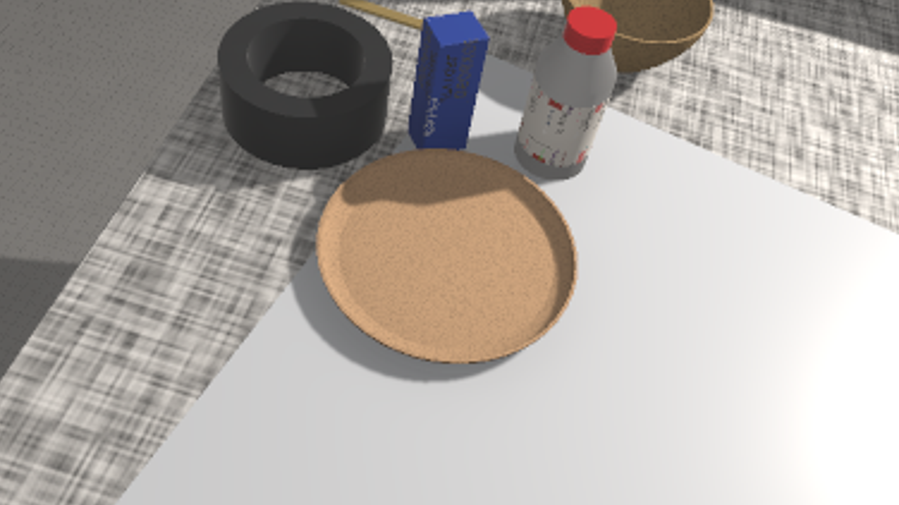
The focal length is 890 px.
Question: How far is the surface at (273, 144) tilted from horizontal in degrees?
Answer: 90

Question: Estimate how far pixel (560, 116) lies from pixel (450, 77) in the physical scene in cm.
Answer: 7.3

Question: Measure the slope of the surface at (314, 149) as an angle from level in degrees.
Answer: 90

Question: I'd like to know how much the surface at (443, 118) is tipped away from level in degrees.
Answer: 90

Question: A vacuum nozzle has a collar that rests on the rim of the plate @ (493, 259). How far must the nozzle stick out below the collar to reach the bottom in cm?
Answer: 0.9

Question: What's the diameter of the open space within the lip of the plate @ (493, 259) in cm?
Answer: 15.6

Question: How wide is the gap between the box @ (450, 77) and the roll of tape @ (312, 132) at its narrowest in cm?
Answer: 1.6

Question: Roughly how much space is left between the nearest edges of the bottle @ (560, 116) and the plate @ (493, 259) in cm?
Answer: 1.5

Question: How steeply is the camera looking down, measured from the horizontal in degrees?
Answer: 53

